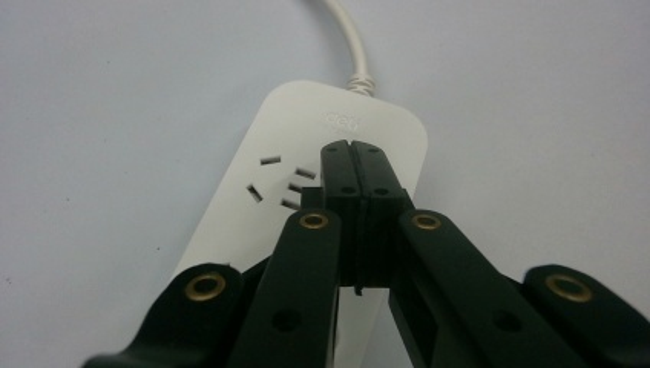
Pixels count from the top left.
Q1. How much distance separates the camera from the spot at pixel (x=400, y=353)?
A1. Along the camera's viewing axis, the spot at pixel (x=400, y=353) is 0.129 metres out.

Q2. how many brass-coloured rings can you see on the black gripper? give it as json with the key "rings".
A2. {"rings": 4}

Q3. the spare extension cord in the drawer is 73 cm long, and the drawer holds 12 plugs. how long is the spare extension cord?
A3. the spare extension cord is 73 cm long.

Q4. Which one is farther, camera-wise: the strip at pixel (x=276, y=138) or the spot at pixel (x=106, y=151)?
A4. Out of the strip at pixel (x=276, y=138) and the spot at pixel (x=106, y=151), the one further from the camera is the spot at pixel (x=106, y=151).

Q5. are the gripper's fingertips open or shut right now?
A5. the fingertips are shut, pressed right up against each other.

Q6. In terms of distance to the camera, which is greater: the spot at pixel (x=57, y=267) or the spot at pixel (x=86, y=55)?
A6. Of the pair the spot at pixel (x=57, y=267) and the spot at pixel (x=86, y=55), the one farther out is the spot at pixel (x=86, y=55).

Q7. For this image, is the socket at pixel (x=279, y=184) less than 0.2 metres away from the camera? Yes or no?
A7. yes

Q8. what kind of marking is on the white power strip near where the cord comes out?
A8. there's a faint, pale logo on it near the cord end.

